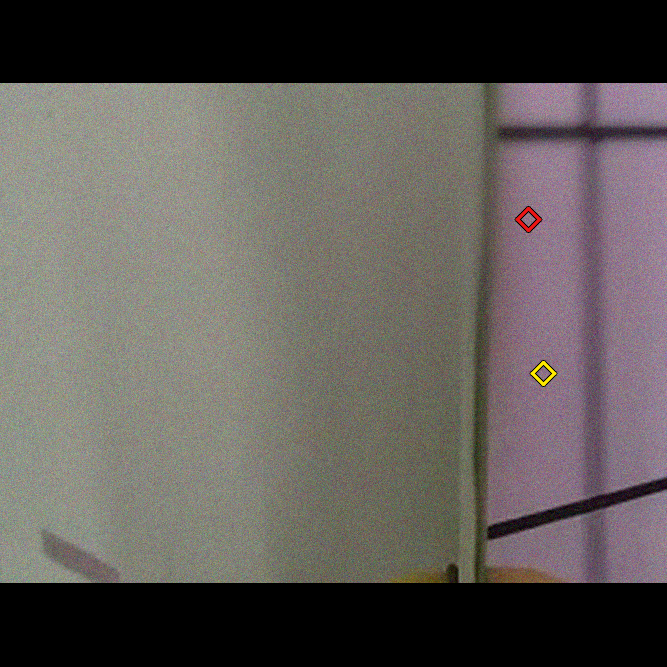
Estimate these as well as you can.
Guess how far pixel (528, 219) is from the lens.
Measured from the camera, pixel (528, 219) is 23.8 cm away.

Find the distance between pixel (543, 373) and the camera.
From the lens, pixel (543, 373) is about 24.6 cm away.

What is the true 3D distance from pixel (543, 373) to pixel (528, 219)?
The distance from pixel (543, 373) to pixel (528, 219) is 4.0 cm.

